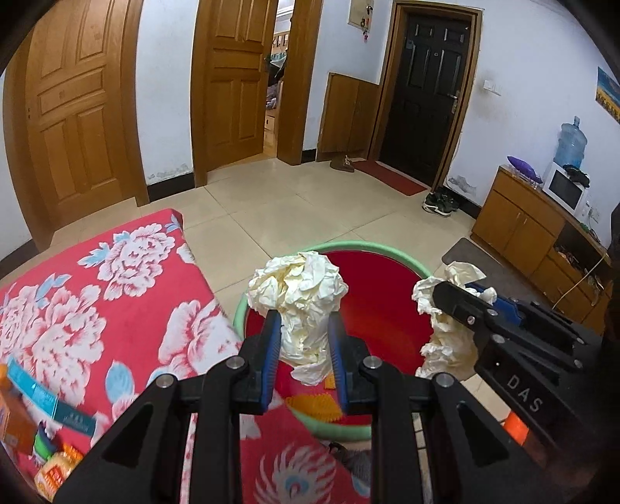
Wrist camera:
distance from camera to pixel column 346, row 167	6.6 feet
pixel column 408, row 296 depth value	1.0 feet
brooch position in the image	not in the image
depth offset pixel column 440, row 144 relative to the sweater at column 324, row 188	not in this picture
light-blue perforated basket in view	NO
